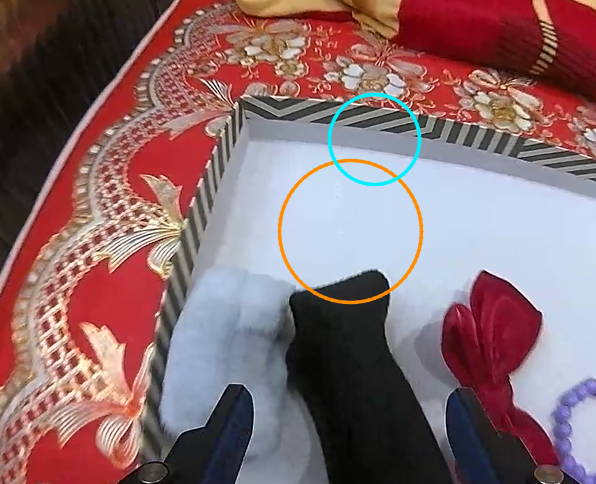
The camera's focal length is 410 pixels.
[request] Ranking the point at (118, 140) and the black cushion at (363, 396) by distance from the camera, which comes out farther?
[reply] The point at (118, 140).
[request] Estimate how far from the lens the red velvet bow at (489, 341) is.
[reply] 0.174 meters.
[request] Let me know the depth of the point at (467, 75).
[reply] 0.316 meters.
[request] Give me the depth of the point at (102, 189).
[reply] 0.257 meters.
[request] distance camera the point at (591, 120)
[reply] 0.300 meters.
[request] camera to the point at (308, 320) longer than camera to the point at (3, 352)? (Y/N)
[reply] N.
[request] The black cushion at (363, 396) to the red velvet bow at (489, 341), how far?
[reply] 0.070 meters.
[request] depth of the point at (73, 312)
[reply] 0.213 meters.
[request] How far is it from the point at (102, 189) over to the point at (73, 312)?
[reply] 0.088 meters.
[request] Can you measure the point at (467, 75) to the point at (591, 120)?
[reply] 0.128 meters.
